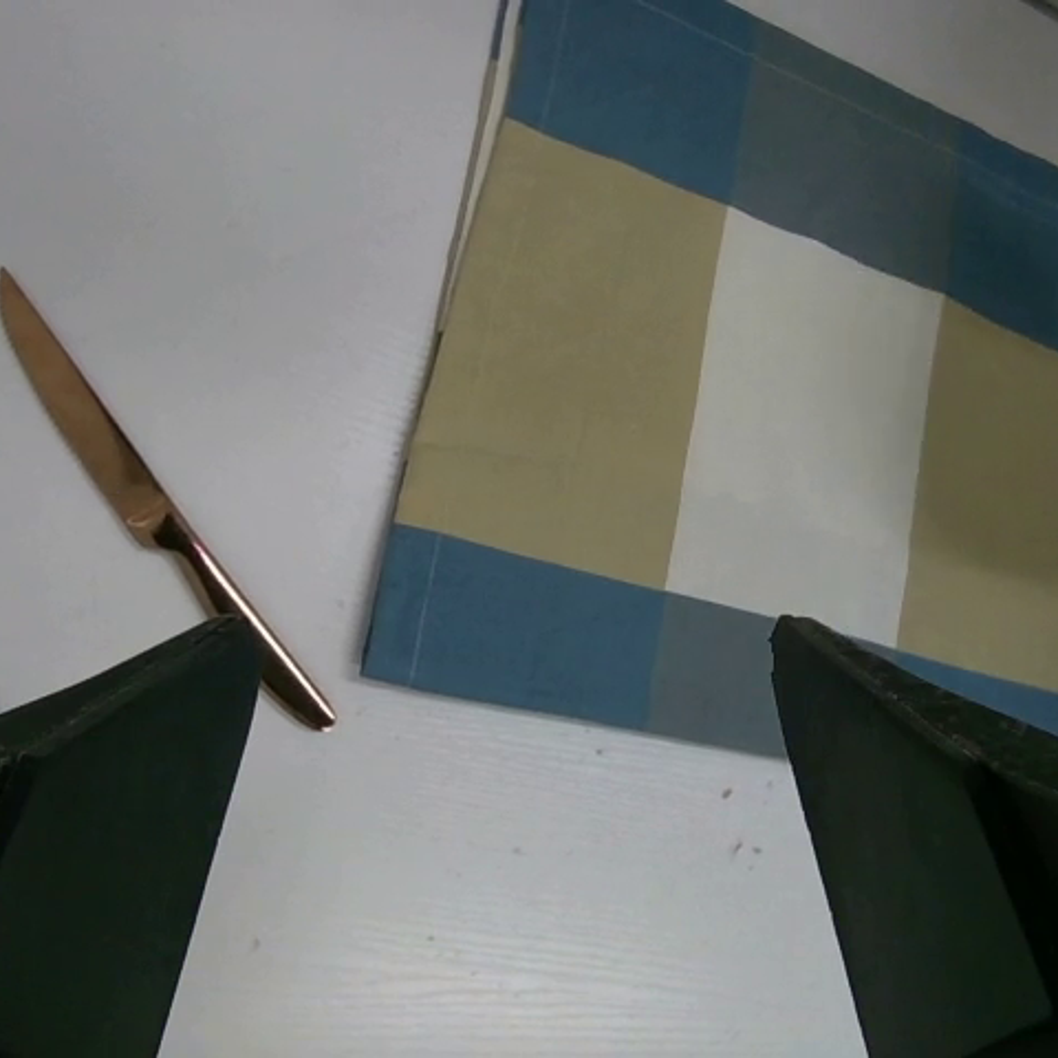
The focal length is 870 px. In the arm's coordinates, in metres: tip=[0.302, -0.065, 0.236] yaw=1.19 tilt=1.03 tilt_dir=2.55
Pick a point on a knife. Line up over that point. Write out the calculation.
Knife: at (115, 468)
Going straight down, the gripper lands at: (356, 635)
Offset right in the picture ≈ -0.095 m
Offset up in the picture ≈ 0.064 m
Picture right, in the arm's axes = (cos(yaw), sin(yaw)) = (cos(1.19), sin(1.19)) = (0.372, 0.928)
Picture up, in the arm's axes = (-sin(yaw), cos(yaw)) = (-0.928, 0.372)
Move = offset right × picture right + offset up × picture up = -0.095 × (0.372, 0.928) + 0.064 × (-0.928, 0.372) = (-0.095, -0.064) m
Goal = tip + move = (0.302, -0.065) + (-0.095, -0.064) = (0.207, -0.129) m
Distance to move = √((-0.095)² + (-0.064)²) = 0.115 m
Lined up before the move (within 0.02 m)? 0.115 ≥ 0.02, so no
